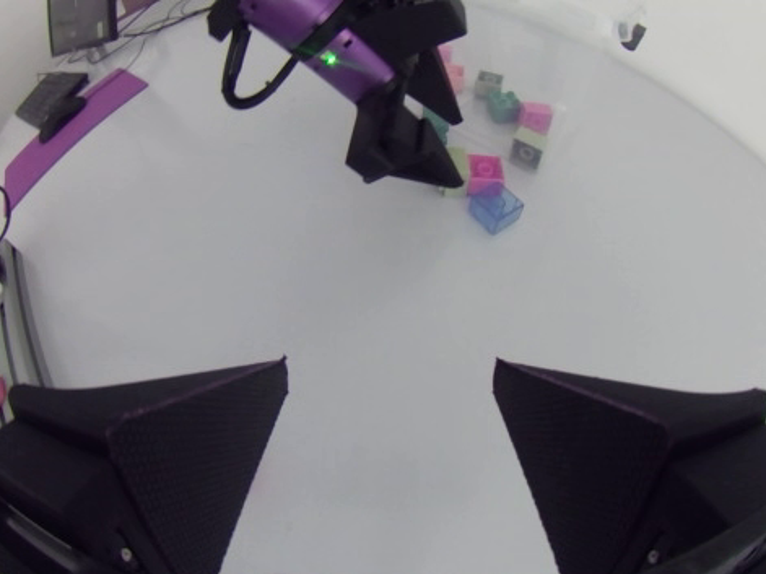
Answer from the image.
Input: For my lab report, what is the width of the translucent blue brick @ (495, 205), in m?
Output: 0.035 metres
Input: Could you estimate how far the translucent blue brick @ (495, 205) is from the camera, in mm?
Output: 282 millimetres
